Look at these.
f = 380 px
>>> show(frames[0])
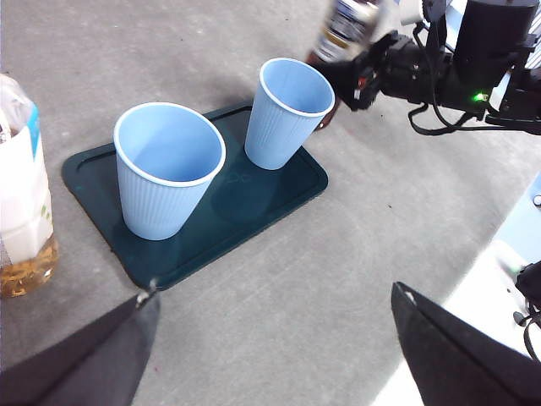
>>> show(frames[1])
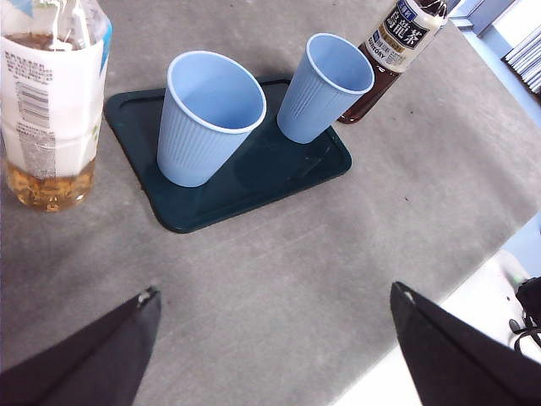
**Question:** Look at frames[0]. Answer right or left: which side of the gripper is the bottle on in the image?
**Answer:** Left.

